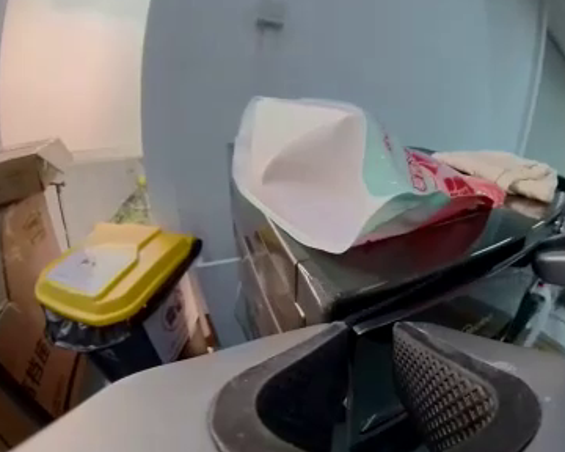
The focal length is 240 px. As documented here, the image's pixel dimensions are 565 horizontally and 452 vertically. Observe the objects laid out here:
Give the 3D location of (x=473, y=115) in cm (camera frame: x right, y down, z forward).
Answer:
(104.9, -65.0, 97.3)

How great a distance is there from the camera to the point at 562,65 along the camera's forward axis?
1101 mm

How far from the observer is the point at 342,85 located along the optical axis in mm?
780

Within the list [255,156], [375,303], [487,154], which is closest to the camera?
[375,303]

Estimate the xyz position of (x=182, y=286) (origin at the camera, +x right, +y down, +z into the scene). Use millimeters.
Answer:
(-310, 183, 756)

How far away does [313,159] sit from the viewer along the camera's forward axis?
13.5 cm

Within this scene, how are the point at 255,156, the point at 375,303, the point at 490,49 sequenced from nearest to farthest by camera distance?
the point at 375,303 → the point at 255,156 → the point at 490,49

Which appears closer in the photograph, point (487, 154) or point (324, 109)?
point (324, 109)

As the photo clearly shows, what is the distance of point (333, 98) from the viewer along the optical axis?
2.618ft

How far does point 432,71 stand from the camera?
812mm

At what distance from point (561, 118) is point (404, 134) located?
3002mm

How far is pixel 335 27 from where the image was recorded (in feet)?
2.22

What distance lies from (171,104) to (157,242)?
0.41 metres

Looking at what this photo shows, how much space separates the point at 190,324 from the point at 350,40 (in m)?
1.14

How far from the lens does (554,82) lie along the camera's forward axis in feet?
3.88

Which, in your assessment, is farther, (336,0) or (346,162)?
(336,0)

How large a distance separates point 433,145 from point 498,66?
2.558ft

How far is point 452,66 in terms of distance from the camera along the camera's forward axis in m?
0.82

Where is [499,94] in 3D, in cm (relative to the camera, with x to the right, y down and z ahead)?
(132.2, -86.2, 95.2)

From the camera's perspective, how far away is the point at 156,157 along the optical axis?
76.2 cm

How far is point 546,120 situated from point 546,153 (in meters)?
0.46

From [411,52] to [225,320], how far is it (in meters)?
1.31

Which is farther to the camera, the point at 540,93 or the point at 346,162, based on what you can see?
the point at 540,93
